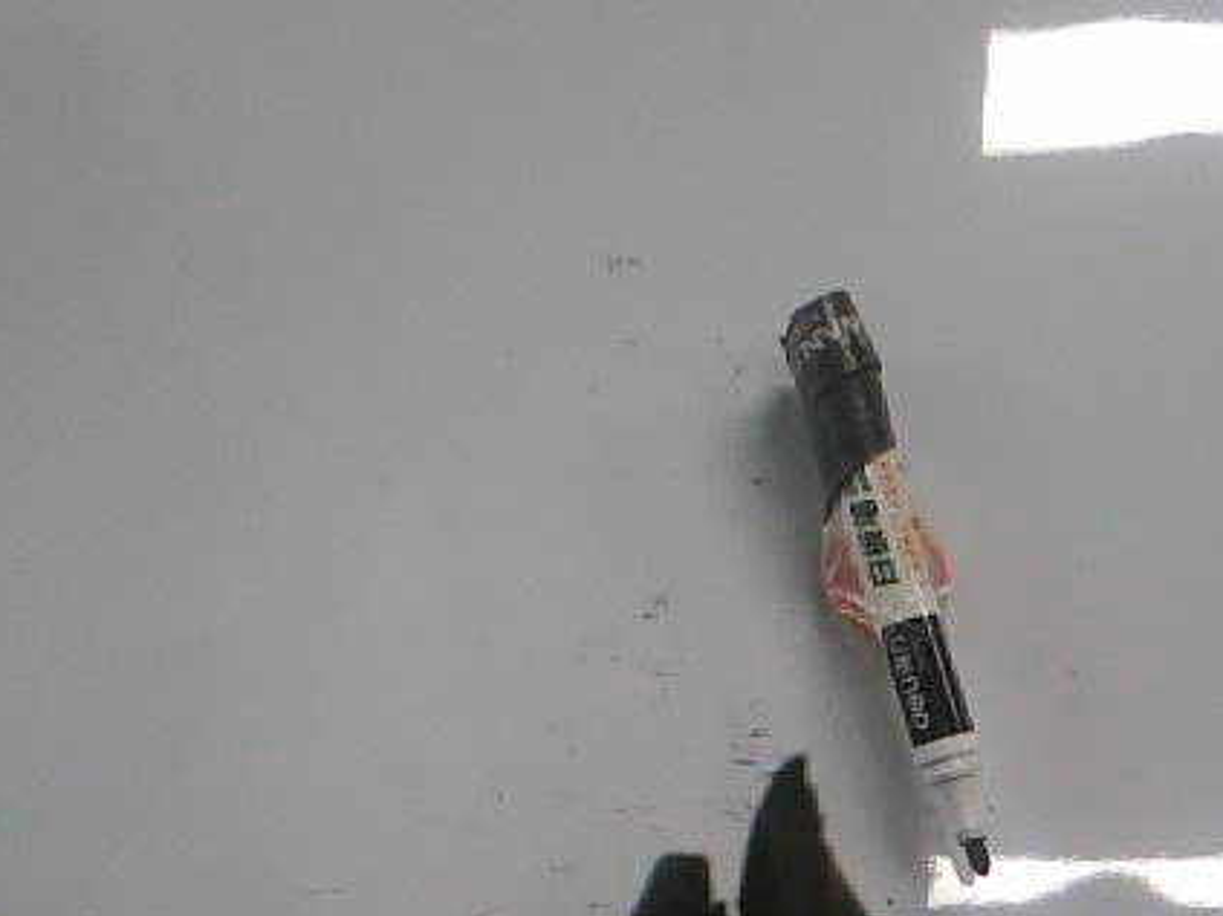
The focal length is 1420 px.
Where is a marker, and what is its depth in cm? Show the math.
Pixel: (880, 562)
Edge pixels: (797, 310), (985, 875)
Apparent size = √((985 − 797)² + (875 − 310)²) = 595 px
Actual size ≈ 13.6 cm
Depth = focal length × actual size / apparent size = 1420 × 13.6 / 595 = 32.5 cm
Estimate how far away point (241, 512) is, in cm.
35.9
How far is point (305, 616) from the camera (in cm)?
35.1
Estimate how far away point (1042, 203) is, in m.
0.364
